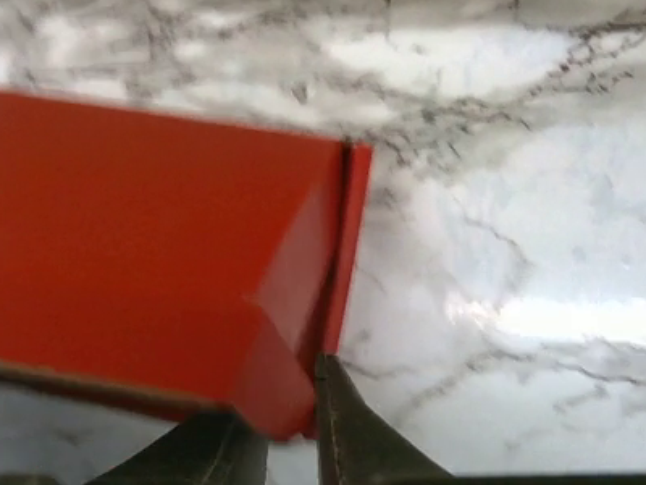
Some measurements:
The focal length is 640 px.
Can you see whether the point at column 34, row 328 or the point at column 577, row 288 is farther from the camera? the point at column 577, row 288
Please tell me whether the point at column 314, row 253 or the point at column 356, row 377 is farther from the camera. the point at column 356, row 377
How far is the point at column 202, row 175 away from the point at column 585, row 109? 12.2 centimetres
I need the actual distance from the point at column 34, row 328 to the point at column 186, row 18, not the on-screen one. 14.0 centimetres
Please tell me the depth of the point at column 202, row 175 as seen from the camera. 14.8 centimetres
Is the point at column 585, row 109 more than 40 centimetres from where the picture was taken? no
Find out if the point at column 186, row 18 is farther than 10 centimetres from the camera yes
